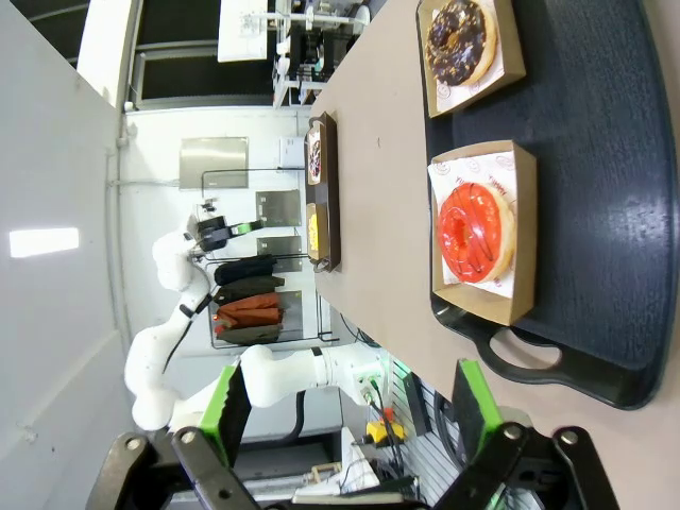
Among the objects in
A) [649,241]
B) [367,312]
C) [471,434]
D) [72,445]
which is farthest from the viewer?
[72,445]

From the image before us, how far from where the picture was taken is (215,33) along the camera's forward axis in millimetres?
3311

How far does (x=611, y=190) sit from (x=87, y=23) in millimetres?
4196

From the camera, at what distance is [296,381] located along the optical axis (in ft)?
3.299

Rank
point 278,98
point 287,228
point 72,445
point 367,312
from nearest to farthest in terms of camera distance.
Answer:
point 367,312
point 72,445
point 278,98
point 287,228

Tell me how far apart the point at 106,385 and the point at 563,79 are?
363.7 cm

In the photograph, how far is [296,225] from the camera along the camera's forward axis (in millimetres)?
4158

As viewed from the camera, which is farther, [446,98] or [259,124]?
[259,124]

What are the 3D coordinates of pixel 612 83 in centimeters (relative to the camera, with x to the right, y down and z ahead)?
(18.4, -12.3, 19.5)

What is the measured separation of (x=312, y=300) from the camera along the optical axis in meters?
4.291

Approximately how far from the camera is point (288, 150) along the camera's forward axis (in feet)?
12.744

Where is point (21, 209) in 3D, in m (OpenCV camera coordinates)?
(-1.872, -0.317, 1.694)

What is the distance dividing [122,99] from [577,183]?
3.940 meters

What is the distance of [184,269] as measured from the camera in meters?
1.014

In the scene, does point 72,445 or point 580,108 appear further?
point 72,445

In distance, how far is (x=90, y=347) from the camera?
8.661ft

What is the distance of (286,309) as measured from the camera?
422.9 cm

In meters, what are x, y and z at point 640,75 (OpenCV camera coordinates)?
(0.192, -0.120, 0.172)

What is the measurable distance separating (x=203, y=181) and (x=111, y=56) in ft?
5.253

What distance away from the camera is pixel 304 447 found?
4466 mm

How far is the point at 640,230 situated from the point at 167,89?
13.330ft

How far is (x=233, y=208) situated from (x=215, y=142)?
716 mm

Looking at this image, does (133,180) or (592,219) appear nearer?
(592,219)
